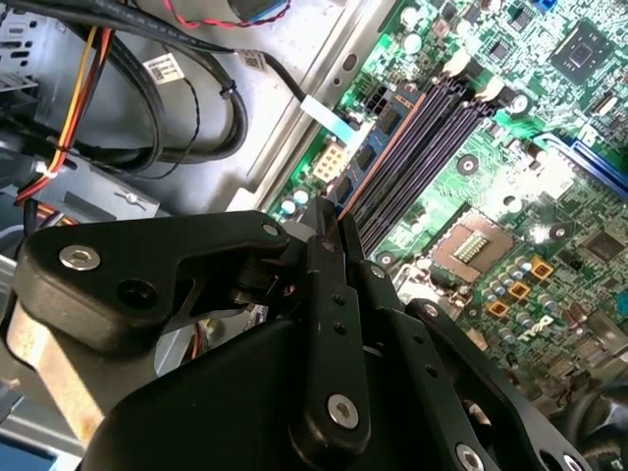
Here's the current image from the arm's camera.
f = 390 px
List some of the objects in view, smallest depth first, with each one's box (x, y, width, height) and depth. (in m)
1. yellow and red wire: [16, 26, 97, 179], 0.162 m
2. black cable bundle: [10, 0, 296, 172], 0.172 m
3. black cable bundle: [24, 198, 14, 39], 0.190 m
4. black RAM slot: [352, 78, 115, 149], 0.197 m
5. yellow and red wire: [164, 0, 127, 29], 0.202 m
6. blue heatsink clip: [563, 138, 65, 62], 0.204 m
7. black RAM slot: [361, 101, 136, 152], 0.206 m
8. green computer motherboard: [270, 0, 358, 407], 0.237 m

